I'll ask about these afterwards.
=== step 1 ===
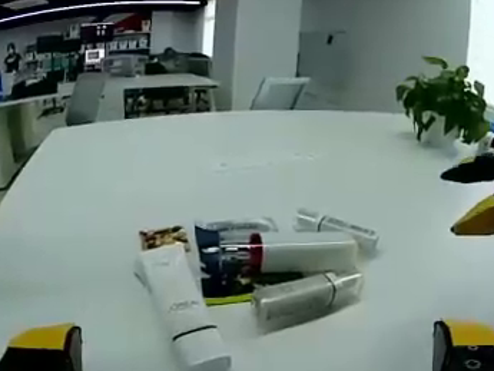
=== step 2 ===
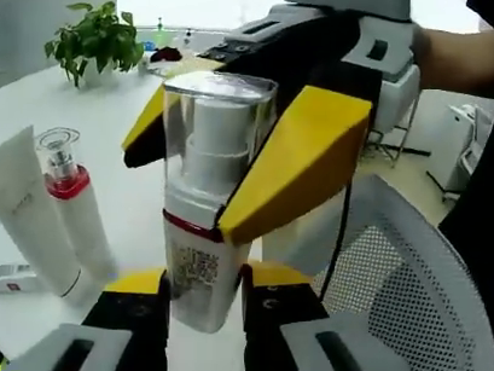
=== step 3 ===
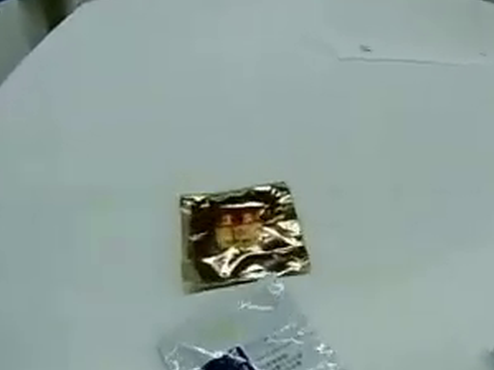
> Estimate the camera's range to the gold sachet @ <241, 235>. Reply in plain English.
Depth: 186 mm.
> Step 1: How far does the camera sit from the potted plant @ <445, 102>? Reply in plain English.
Around 847 mm.
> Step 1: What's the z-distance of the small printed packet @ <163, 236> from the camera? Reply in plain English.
That's 409 mm.
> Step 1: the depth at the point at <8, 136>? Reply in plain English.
It's about 2124 mm away.
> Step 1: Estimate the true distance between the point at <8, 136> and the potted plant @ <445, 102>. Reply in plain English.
Roughly 3170 mm in a straight line.
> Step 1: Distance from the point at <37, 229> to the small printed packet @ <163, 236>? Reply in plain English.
Approximately 220 mm.
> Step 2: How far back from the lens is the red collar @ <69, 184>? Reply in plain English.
Estimated at 177 mm.
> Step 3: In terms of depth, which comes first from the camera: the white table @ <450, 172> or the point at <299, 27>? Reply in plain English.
Going with the white table @ <450, 172>.
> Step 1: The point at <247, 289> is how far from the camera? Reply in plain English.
Maybe 323 mm.
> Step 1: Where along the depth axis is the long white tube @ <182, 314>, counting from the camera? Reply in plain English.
Its depth is about 253 mm.
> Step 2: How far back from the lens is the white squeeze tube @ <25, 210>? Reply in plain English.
Around 131 mm.
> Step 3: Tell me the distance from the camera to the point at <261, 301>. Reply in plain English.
Roughly 157 mm.
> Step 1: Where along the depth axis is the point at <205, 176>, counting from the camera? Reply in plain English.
I'd say 609 mm.
